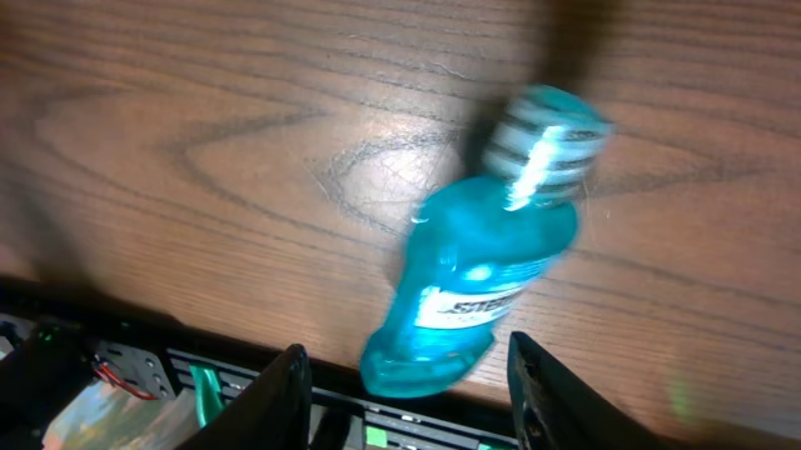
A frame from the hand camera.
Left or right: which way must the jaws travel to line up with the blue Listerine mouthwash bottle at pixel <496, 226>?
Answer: right
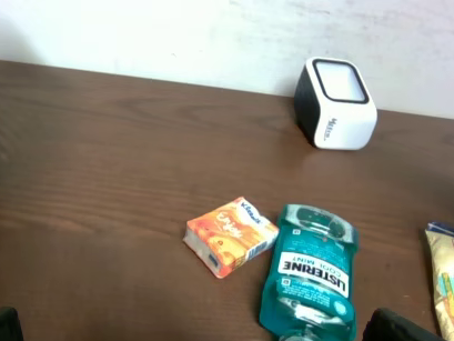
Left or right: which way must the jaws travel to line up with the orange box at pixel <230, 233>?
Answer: right
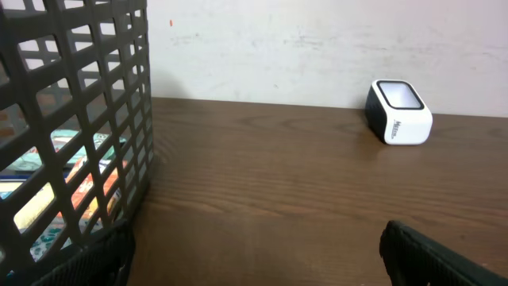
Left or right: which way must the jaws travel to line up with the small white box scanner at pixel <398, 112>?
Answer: right
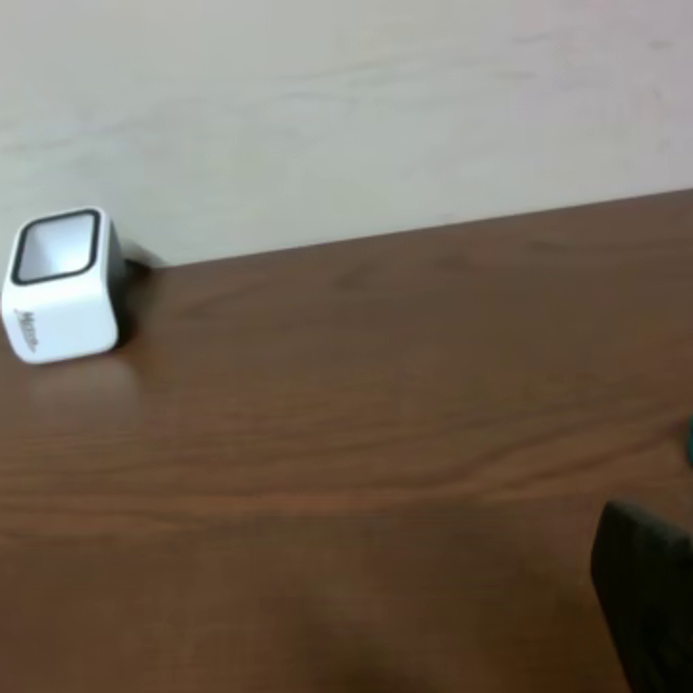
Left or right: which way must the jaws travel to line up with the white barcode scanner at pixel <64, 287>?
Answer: left
